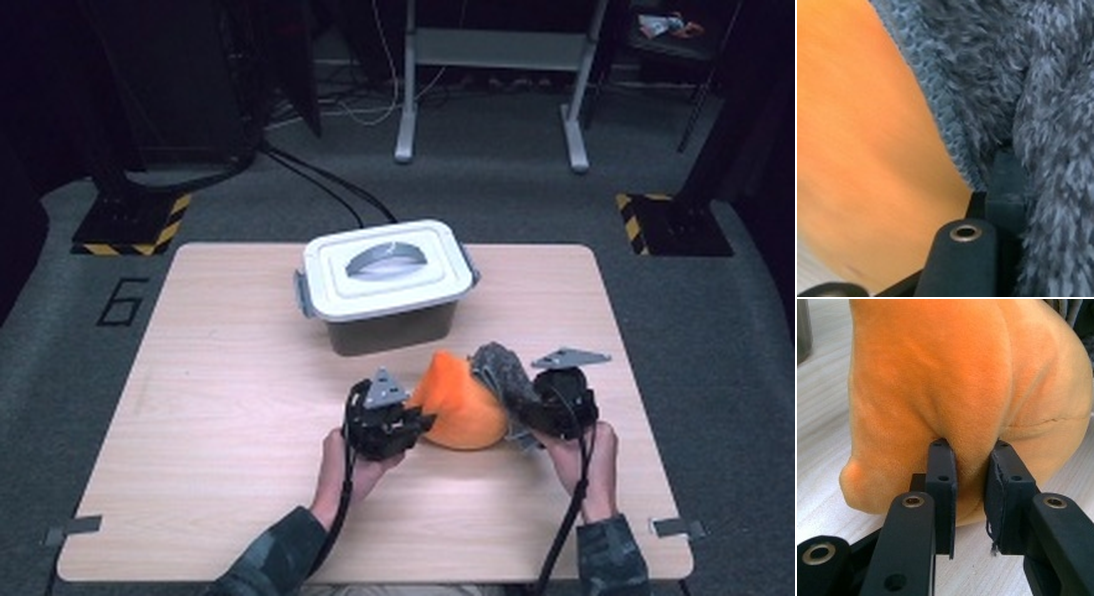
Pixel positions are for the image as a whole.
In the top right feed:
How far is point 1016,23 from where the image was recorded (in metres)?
0.100

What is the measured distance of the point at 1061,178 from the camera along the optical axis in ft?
0.247

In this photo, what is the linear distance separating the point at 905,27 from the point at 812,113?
6.4cm

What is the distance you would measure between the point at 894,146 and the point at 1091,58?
0.206ft

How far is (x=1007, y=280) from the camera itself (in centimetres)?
7.6

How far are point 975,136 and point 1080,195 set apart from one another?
0.120 feet

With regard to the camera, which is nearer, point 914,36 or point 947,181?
point 914,36

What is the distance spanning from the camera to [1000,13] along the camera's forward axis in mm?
98

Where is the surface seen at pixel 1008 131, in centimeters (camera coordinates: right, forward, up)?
(1.8, 10.5, 0.5)

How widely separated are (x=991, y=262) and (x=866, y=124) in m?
0.070

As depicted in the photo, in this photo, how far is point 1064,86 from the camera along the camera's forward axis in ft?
0.296

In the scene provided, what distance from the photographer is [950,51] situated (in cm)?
9.4

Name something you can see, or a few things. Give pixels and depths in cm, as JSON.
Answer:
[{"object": "grey fuzzy cloth", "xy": [1052, 69], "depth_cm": 9.1}]

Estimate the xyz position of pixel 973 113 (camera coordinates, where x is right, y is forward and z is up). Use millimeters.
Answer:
(8, 100, 9)

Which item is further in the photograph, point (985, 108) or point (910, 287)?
point (985, 108)

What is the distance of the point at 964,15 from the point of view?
3.73 inches

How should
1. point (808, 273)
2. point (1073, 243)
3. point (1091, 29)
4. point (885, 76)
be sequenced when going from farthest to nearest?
point (808, 273) > point (885, 76) > point (1091, 29) > point (1073, 243)

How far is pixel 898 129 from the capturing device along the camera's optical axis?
4.64 inches
